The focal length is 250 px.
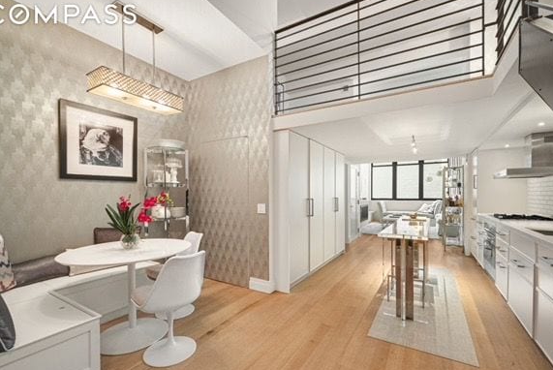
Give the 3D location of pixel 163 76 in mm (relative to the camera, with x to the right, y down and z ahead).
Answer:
(-1734, -1661, 3901)

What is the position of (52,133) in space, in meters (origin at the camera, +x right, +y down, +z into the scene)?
(-2.44, -0.56, 2.77)

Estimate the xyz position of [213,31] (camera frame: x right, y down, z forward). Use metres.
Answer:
(-0.74, -1.79, 3.00)

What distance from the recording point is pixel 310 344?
86.9 inches

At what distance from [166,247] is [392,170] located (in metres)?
10.4

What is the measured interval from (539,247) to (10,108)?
5.00 m

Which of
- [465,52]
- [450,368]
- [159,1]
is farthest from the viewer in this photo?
[465,52]

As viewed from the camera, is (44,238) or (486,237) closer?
(44,238)

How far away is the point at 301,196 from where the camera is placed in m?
3.81

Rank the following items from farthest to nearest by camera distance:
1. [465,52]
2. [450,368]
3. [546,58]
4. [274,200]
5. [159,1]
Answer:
[465,52]
[274,200]
[159,1]
[450,368]
[546,58]

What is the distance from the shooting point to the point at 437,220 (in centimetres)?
740

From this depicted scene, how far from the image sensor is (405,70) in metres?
5.69

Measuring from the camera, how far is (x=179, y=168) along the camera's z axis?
12.8ft

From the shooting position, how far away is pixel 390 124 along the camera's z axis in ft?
10.7

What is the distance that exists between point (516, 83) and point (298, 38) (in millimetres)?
3166

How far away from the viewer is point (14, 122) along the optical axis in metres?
2.51

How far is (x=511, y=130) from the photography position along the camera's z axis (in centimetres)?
327

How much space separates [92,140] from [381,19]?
432cm

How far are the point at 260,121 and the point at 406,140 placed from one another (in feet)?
8.53

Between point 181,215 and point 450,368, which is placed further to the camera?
point 181,215

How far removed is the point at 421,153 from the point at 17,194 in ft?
22.3

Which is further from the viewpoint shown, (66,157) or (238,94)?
(238,94)

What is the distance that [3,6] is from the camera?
8.23 feet
